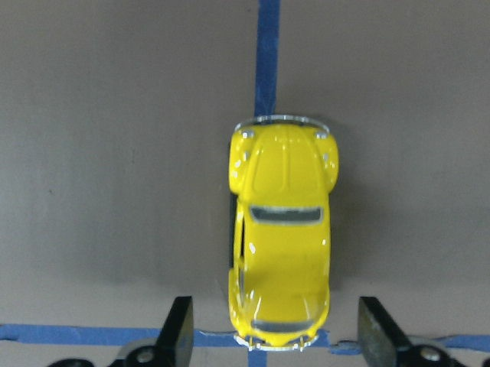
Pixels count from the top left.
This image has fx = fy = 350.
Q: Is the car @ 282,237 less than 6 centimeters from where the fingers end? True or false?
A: True
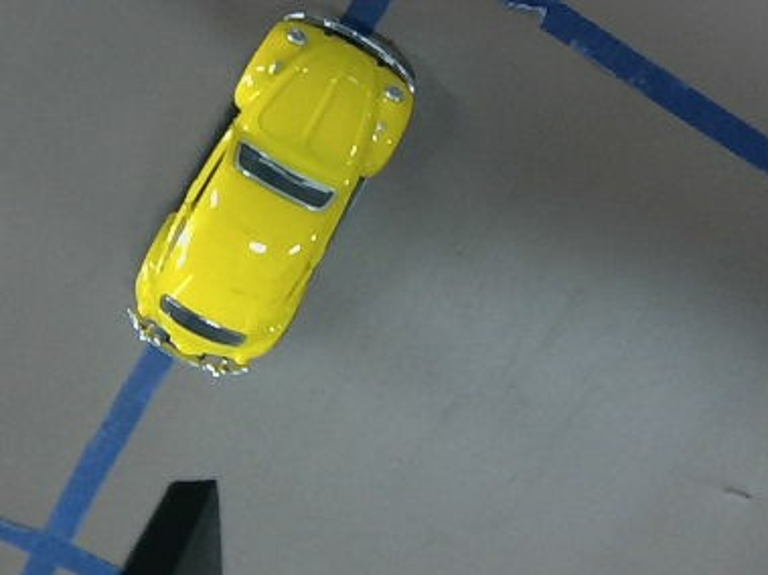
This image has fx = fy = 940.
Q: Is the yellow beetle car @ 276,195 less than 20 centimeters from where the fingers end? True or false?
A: True
